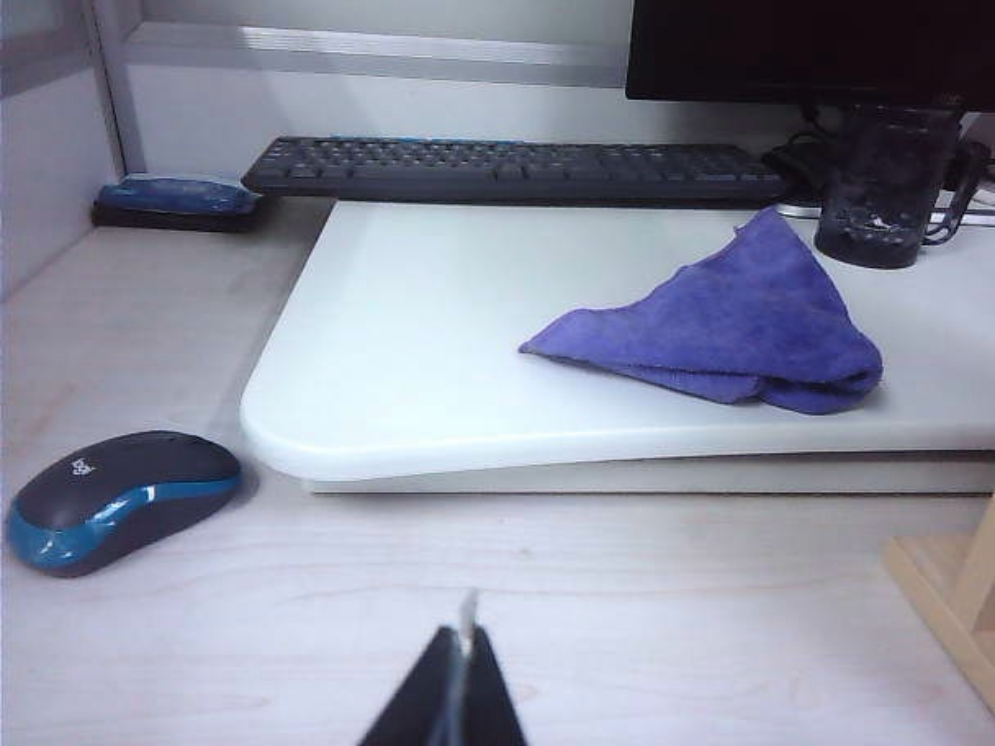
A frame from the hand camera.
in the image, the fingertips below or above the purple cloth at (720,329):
below
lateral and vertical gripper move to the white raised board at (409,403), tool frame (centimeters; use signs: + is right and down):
(-5, 11)
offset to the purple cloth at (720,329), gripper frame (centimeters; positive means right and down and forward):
(10, 9, 27)
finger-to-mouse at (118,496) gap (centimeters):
28
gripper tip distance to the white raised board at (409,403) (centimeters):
26
